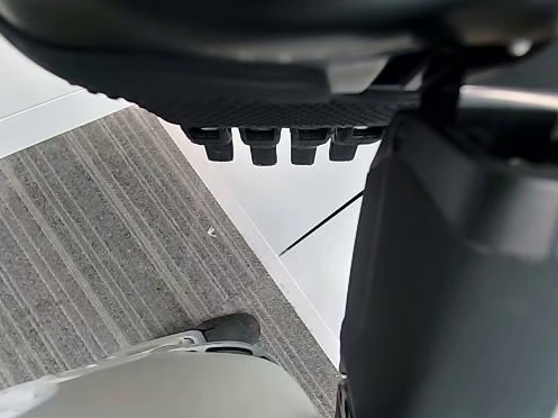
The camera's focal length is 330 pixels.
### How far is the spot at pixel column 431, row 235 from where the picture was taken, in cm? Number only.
4.3

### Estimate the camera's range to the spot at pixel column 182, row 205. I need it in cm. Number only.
64.5

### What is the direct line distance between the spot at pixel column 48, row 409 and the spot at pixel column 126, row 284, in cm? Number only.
51.4

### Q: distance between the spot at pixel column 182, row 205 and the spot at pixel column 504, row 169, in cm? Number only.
64.3

